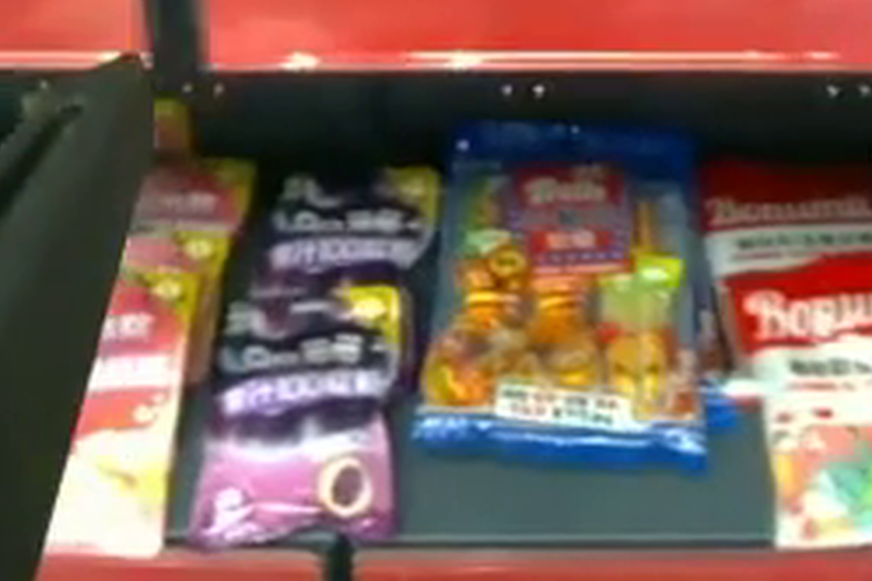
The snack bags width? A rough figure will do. About 6 inches.
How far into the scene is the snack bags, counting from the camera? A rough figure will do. About 27 inches.
